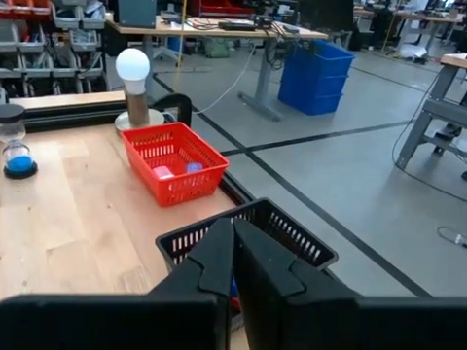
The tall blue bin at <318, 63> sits two hundred eighty-five centimetres from the camera.
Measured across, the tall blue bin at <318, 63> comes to fifty-nine centimetres.
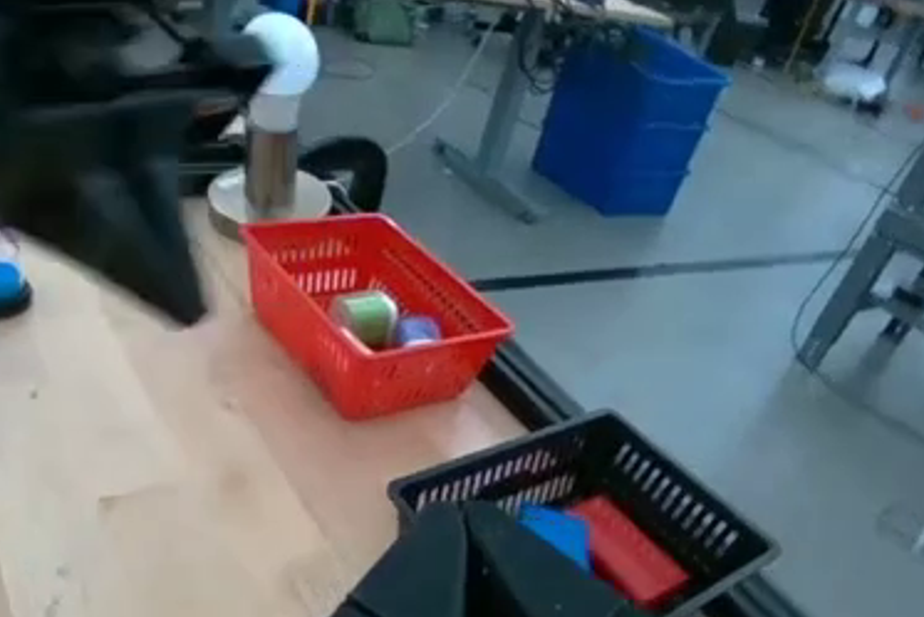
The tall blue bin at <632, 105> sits two hundred ninety-six centimetres from the camera.
